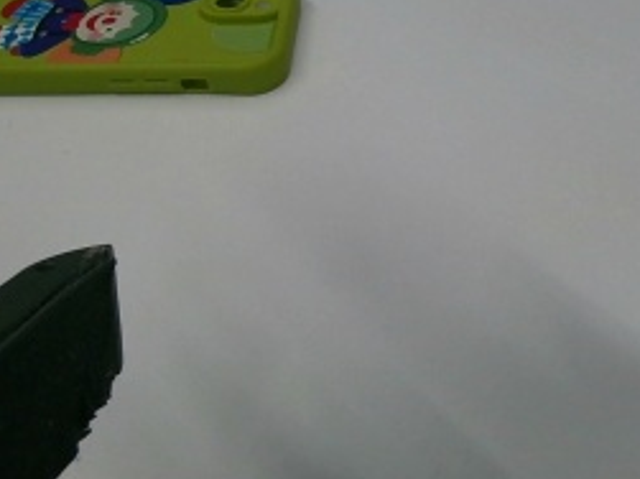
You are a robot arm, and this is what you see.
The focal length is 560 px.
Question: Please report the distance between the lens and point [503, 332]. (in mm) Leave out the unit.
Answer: 150

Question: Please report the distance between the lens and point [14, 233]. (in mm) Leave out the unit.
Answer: 184

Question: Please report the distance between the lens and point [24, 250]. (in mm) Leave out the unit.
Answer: 179

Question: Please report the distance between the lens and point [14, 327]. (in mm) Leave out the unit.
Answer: 66

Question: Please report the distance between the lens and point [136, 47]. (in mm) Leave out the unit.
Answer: 223

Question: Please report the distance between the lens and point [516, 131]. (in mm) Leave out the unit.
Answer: 195

